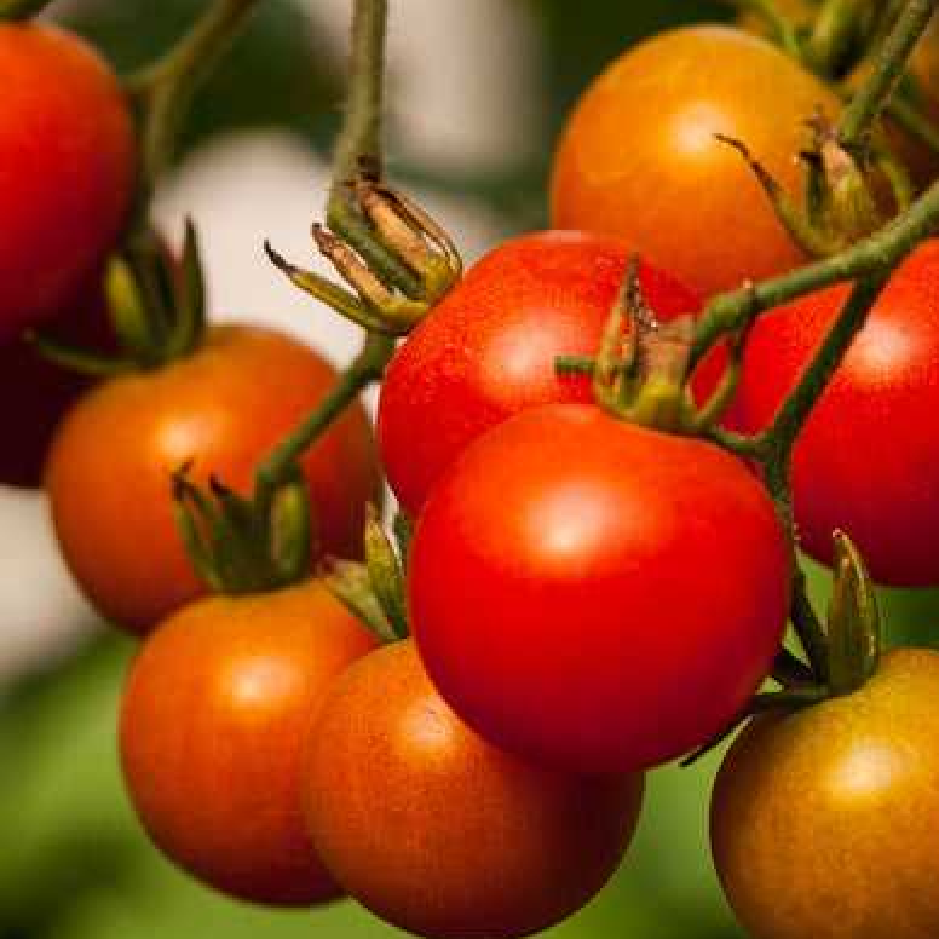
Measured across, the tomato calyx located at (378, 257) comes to 12 millimeters.
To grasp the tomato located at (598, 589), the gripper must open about 27 millimeters.
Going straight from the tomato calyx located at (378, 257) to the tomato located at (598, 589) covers 50 millimeters.
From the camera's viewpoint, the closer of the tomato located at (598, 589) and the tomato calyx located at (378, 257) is the tomato.
